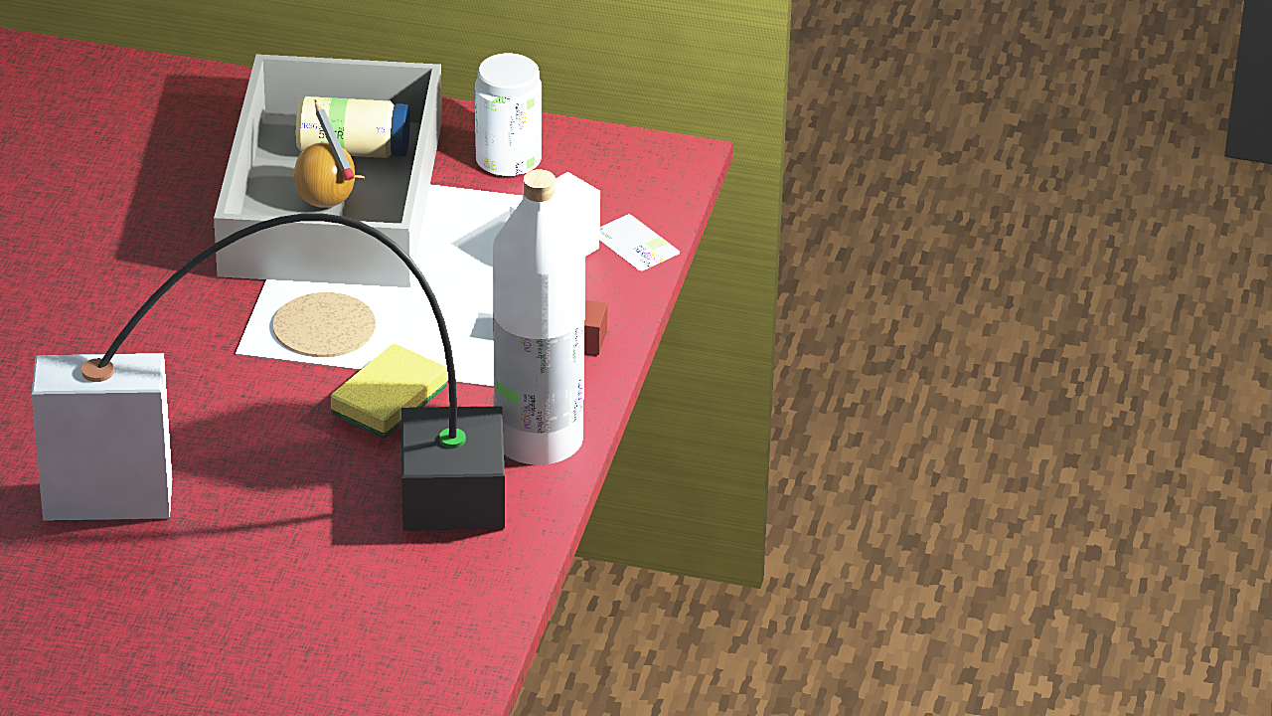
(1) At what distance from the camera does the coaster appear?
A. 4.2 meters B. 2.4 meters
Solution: A
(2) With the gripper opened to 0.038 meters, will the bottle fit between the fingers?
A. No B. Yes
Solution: A
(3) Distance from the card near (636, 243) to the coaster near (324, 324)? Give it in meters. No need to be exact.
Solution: 0.4 meters.
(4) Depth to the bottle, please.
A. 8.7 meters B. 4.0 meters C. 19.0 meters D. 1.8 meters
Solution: B
